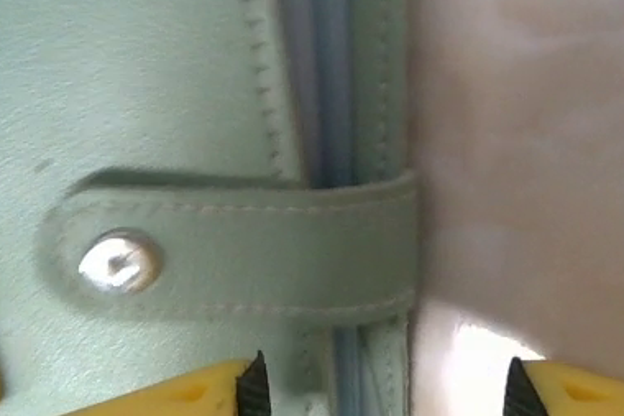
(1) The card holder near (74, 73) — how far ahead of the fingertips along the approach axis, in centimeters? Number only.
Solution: 1.3
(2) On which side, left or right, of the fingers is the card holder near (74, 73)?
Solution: left
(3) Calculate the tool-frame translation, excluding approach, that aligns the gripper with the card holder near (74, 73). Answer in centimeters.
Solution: 4.2 left and 4.4 up
